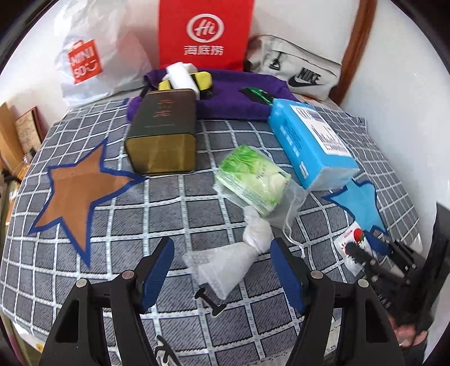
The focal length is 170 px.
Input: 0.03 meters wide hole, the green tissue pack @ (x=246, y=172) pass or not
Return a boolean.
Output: False
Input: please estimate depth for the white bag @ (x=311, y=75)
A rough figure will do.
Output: Roughly 0.38 meters
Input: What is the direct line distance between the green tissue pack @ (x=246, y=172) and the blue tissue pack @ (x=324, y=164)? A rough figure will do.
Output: Roughly 0.09 meters
